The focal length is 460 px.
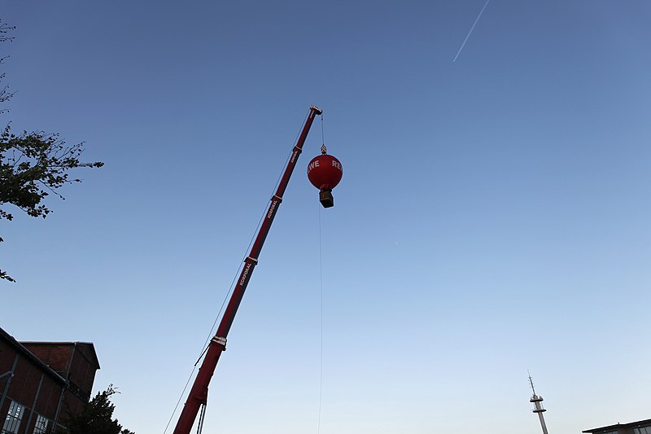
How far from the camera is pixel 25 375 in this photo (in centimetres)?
3478

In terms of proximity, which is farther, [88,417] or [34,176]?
[88,417]

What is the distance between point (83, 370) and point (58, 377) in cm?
693

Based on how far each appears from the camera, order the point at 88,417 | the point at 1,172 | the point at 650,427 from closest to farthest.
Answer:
1. the point at 1,172
2. the point at 88,417
3. the point at 650,427

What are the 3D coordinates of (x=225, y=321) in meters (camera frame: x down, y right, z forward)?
(4.44, -4.25, 19.53)

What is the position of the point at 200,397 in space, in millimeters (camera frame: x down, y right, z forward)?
(6975, -4823, 17703)

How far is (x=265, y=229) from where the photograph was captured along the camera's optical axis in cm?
2245

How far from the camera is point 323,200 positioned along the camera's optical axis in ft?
61.6

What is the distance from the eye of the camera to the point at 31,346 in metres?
42.6

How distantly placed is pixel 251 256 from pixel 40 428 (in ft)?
96.2

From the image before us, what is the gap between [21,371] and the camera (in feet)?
112

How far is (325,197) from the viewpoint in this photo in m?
18.8

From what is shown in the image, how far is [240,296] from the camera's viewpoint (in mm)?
20469

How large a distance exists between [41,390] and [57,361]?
557cm

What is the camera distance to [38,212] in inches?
520

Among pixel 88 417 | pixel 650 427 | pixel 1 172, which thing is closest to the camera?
pixel 1 172

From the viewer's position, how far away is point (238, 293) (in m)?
20.5

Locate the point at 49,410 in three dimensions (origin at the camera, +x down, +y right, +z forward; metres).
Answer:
(16.37, -23.35, 38.75)

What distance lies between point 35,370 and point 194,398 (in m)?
26.6

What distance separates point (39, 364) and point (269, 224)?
2664 cm

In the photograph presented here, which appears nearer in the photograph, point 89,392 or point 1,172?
point 1,172

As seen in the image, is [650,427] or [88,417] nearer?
[88,417]

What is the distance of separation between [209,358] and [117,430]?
2104 cm
